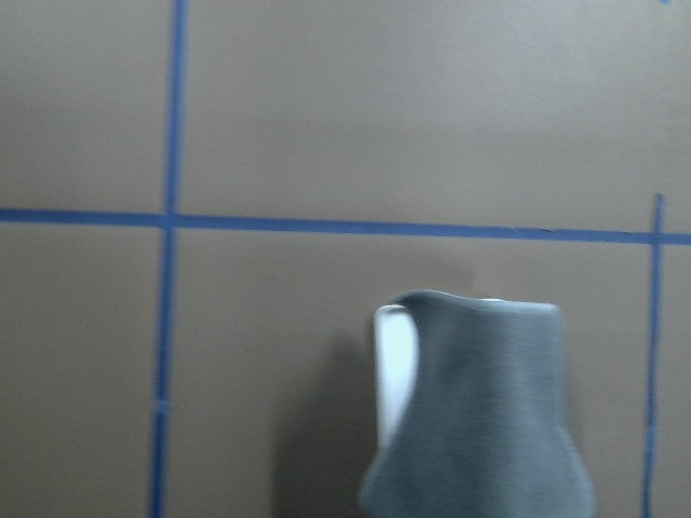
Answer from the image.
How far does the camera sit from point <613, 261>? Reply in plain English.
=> Roughly 42.5 cm.
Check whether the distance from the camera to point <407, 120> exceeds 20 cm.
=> yes
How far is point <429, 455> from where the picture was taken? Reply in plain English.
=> Its depth is about 31.4 cm.
